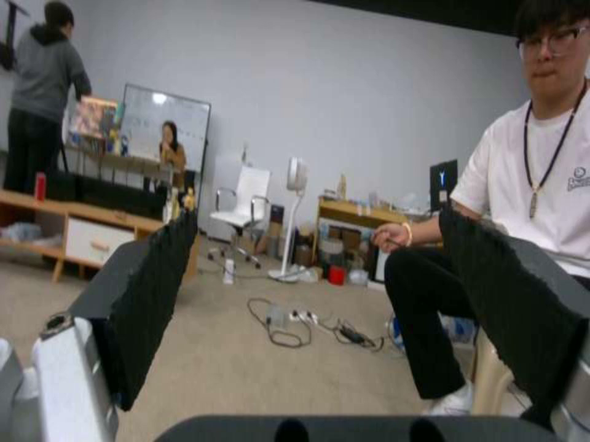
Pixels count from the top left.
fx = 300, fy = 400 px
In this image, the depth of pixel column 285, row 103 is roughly 454 cm.
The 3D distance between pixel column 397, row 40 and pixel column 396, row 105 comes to 73 cm.
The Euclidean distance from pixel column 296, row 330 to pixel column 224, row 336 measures 49 cm.
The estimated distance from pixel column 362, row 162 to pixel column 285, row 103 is 135 cm.
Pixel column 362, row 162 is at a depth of 447 cm.
